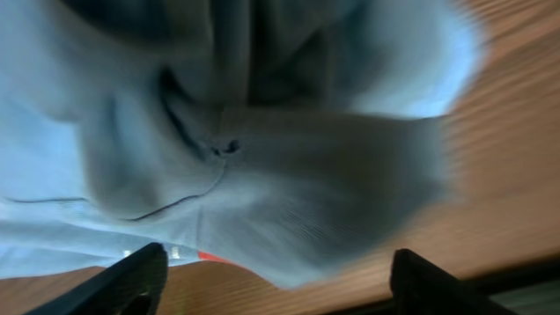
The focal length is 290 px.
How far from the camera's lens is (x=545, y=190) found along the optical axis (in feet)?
0.615

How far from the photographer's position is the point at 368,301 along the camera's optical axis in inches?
10.03

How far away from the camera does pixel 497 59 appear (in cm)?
13.7

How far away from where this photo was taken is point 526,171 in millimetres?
177

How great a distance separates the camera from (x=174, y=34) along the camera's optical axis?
130 millimetres

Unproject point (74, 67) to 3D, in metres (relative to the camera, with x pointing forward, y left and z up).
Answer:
(0.133, 0.096, 0.042)

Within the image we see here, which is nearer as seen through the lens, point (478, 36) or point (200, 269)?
point (478, 36)

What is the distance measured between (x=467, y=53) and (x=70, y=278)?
11.99 inches

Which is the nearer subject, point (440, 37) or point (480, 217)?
point (440, 37)

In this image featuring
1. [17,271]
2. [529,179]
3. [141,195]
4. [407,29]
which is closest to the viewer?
[407,29]

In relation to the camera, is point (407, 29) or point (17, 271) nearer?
point (407, 29)

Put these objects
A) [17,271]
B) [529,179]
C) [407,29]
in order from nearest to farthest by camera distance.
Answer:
[407,29] < [529,179] < [17,271]

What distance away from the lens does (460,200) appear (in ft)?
0.621

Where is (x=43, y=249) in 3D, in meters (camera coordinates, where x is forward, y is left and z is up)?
(0.194, 0.162, -0.063)

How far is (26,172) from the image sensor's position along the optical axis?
16.1 centimetres

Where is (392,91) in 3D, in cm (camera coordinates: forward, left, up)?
(14.8, -5.8, 3.4)

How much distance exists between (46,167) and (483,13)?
0.771 ft

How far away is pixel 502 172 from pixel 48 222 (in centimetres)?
29.0

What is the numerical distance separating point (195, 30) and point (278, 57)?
39mm

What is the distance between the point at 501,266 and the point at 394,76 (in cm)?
20.0

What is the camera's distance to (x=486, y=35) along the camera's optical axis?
0.428 ft

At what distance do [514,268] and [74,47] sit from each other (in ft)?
1.105

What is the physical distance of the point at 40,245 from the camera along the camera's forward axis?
190 millimetres
